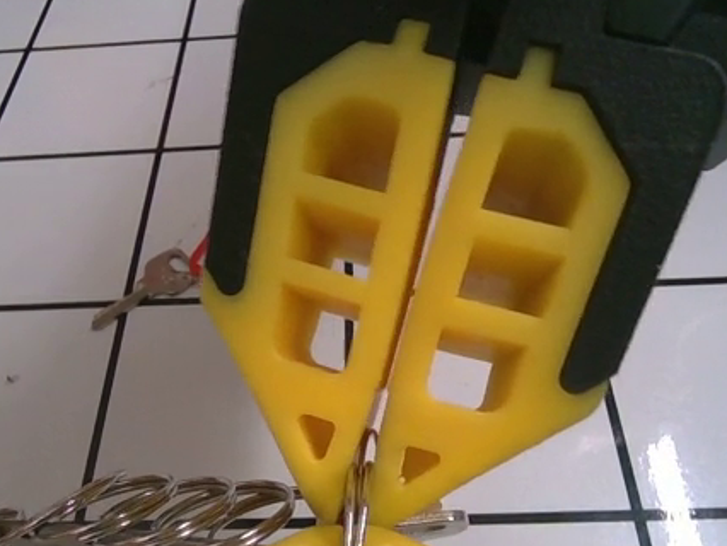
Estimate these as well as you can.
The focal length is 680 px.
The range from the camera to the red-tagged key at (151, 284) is 0.303 m.
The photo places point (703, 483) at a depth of 0.239 m.
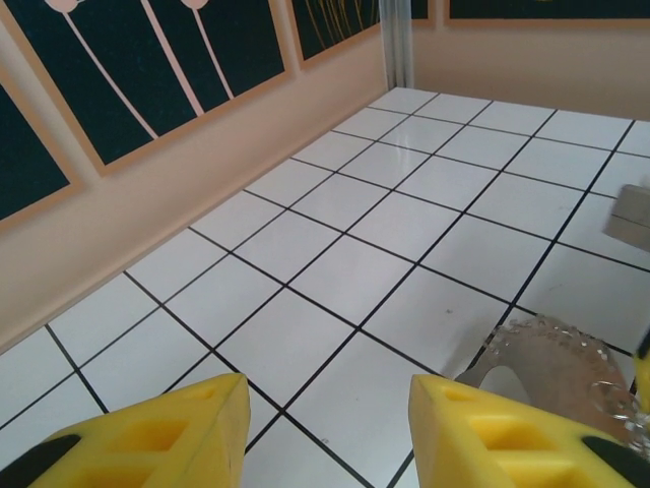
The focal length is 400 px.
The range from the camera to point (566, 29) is 0.596 m.
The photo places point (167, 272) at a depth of 0.486 m.
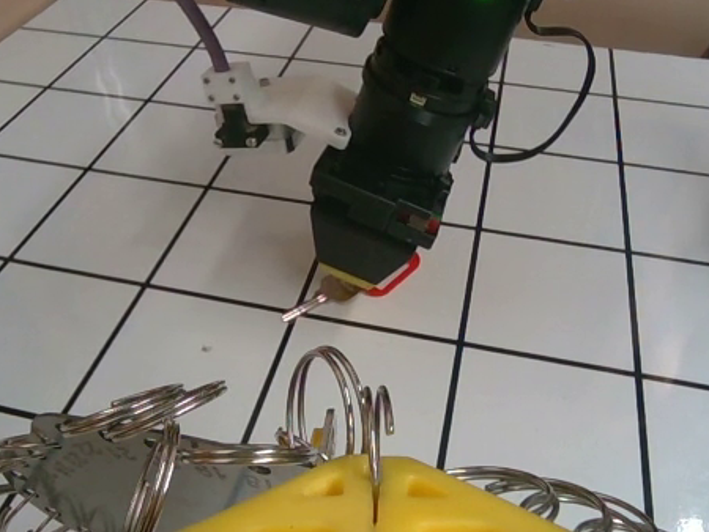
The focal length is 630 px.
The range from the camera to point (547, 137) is 0.503 m.
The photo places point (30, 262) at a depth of 0.414 m.
